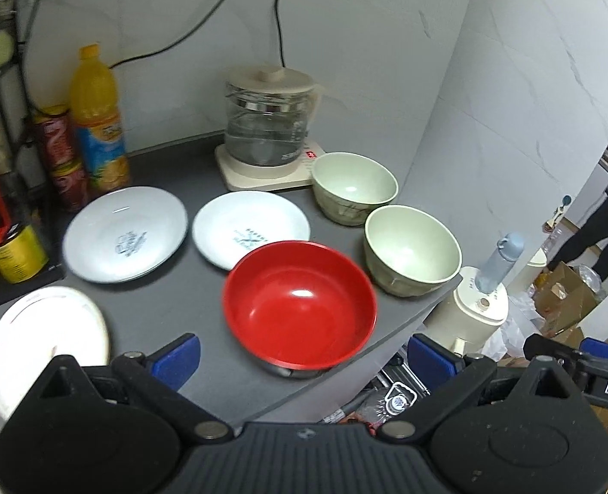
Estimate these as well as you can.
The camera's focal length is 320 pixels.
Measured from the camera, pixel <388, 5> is 0.603 metres away.
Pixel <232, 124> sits 0.503 metres from the camera.
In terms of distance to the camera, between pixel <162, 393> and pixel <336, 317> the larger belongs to pixel <336, 317>.
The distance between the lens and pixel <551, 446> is 0.040 metres.
